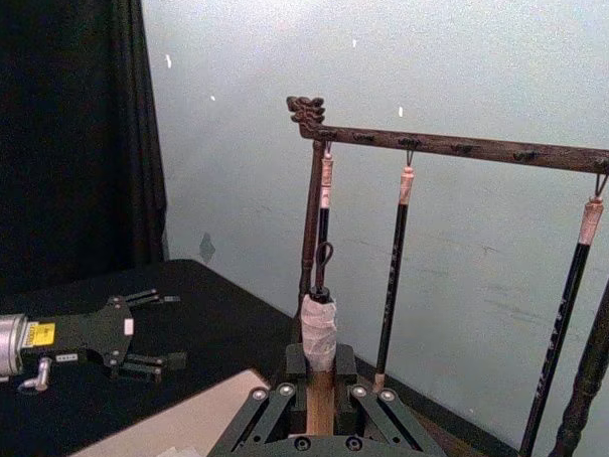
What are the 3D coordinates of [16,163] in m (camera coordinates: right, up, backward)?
(-0.595, 0.134, -0.807)

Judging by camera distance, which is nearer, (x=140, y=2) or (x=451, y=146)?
(x=451, y=146)

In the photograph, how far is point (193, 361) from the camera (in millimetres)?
571

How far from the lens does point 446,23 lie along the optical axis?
41.7 cm

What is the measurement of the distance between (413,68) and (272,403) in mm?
429

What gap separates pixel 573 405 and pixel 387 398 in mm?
191

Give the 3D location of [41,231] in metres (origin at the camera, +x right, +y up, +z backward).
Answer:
(-0.580, -0.006, -0.864)

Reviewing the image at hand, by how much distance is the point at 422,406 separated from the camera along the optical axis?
0.513 meters

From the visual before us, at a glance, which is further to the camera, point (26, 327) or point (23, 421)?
point (23, 421)

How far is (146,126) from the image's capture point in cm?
93.6

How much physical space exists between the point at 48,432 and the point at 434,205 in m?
0.511

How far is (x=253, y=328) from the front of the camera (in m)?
0.661

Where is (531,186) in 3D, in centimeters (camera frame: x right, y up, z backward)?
(22.3, 4.1, -38.8)

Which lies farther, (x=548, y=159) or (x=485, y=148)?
(x=485, y=148)

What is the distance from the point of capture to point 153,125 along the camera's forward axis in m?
0.943

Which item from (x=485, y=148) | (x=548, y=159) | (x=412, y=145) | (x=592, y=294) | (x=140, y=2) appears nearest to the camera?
(x=548, y=159)

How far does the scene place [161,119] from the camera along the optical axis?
930 millimetres

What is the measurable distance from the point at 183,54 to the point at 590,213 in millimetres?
797

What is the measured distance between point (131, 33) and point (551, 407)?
1019 millimetres

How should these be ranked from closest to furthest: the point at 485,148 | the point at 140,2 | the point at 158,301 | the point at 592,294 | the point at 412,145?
the point at 485,148 → the point at 412,145 → the point at 592,294 → the point at 158,301 → the point at 140,2

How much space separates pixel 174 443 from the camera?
0.432 metres

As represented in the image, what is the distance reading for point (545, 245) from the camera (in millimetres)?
389

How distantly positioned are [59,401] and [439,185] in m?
0.532
